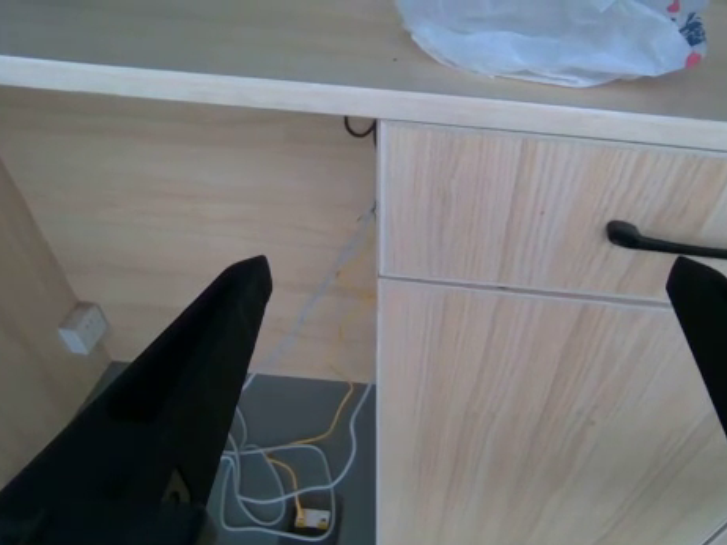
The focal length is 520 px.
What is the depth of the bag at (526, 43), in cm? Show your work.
Physical size: about 18.7 cm
Edge pixels: (417, 43), (705, 43)
Apparent size = 705 - 417 = 288 px
Distance = focal length * physical size / apparent size = 520 * 18.7 / 288 = 33.8 cm
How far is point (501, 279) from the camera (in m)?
0.40
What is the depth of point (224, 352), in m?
0.10
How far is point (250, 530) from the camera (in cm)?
103.8
